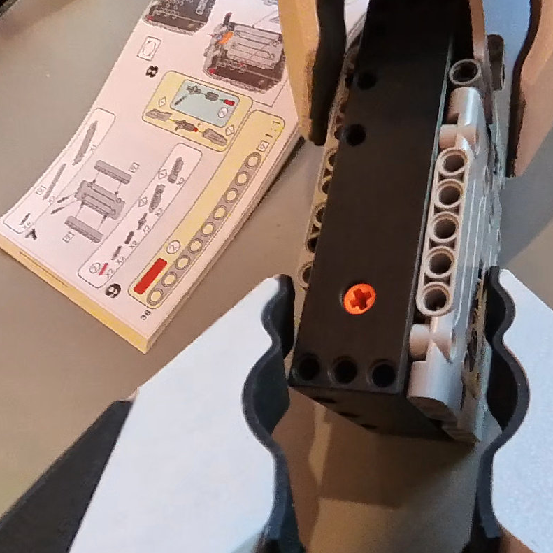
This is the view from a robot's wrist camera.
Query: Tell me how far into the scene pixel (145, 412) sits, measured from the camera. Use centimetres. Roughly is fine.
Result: From where the picture was taken, pixel (145, 412) is about 9 centimetres away.
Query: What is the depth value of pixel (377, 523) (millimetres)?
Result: The camera is separated from pixel (377, 523) by 146 millimetres.
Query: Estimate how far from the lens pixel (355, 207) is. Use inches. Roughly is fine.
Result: Measured from the camera, pixel (355, 207) is 5 inches away.
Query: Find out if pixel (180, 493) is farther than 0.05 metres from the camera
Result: Yes.
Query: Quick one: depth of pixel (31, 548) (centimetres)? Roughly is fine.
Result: The distance from the camera to pixel (31, 548) is 7 centimetres.
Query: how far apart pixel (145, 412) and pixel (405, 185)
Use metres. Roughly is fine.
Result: The estimated distance from pixel (405, 185) to pixel (145, 412) is 0.07 metres.
